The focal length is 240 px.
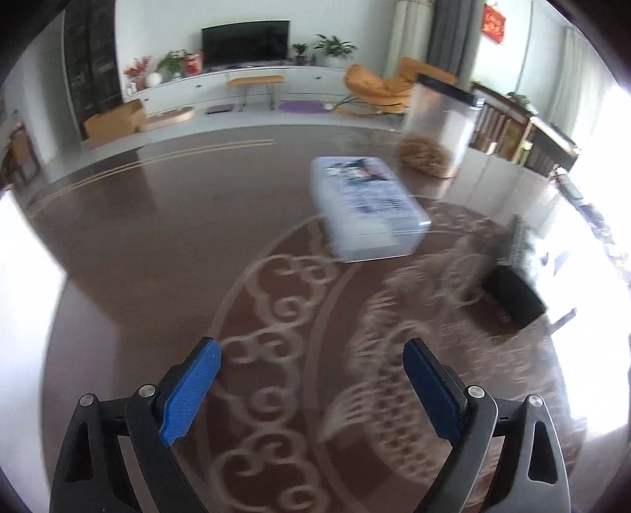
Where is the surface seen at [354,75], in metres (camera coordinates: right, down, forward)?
(0.327, -1.432, 1.324)

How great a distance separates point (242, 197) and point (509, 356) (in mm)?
240

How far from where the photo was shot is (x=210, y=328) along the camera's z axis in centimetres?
12.1

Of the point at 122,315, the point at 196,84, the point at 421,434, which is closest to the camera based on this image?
the point at 421,434

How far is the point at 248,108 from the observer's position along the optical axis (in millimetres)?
1807

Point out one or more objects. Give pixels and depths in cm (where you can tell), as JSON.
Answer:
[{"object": "patterned desk", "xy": [158, 245], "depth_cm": 15.3}, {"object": "black box", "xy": [513, 296], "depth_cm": 12.7}, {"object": "tall clear jar", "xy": [438, 126]}, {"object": "clear plastic box", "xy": [367, 205]}]

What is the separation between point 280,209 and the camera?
7.20 inches

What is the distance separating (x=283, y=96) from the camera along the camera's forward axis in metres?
1.868

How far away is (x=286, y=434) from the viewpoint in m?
0.092

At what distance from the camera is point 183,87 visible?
5.327ft

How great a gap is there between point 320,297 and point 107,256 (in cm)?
17.1

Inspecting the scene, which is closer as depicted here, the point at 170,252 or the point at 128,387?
the point at 128,387

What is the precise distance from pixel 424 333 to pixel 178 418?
0.426 ft

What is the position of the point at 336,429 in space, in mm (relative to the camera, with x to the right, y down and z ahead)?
(13, 74, 95)

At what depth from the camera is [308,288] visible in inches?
5.55

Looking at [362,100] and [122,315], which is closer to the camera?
[122,315]

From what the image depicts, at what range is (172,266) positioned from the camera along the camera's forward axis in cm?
14.3

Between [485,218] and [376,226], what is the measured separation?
173 mm
